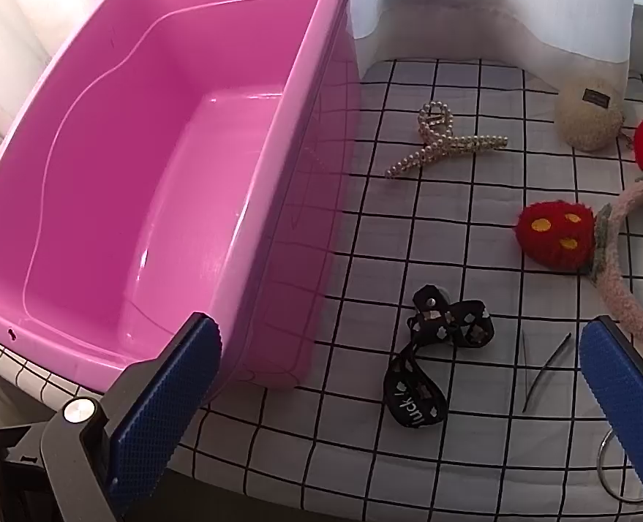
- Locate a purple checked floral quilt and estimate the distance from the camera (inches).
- I don't see the purple checked floral quilt anywhere in the frame.
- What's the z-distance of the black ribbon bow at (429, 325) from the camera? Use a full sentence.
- The z-distance from the camera to the black ribbon bow at (429, 325) is 12.3 inches.
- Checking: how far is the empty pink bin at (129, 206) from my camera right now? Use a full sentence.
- Seen from the camera, the empty pink bin at (129, 206) lies at a depth of 16.3 inches.
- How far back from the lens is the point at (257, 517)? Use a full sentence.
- From the lens, the point at (257, 517) is about 37.5 inches away.
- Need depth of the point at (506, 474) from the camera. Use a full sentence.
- Judging by eye, the point at (506, 474) is 11.0 inches from the camera.
